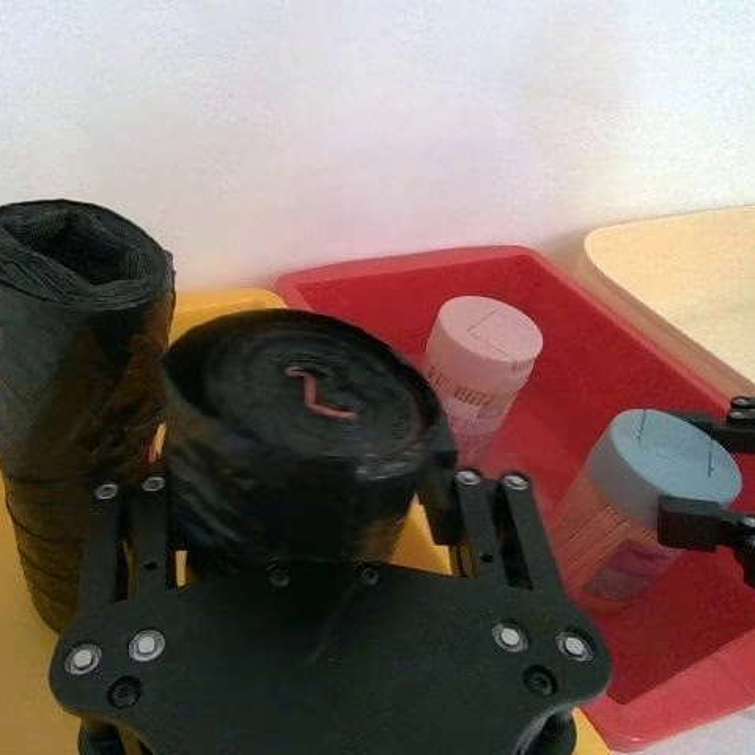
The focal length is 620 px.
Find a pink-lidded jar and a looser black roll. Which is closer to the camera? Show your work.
Pink-lidded jar: pixel (485, 345), depth ≈ 30.1 cm
Looser black roll: pixel (307, 433), depth ≈ 12.5 cm
Depths: 12.5 < 30.1
Closer: looser black roll
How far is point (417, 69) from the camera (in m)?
0.295
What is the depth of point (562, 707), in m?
0.104
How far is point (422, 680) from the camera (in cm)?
10.7
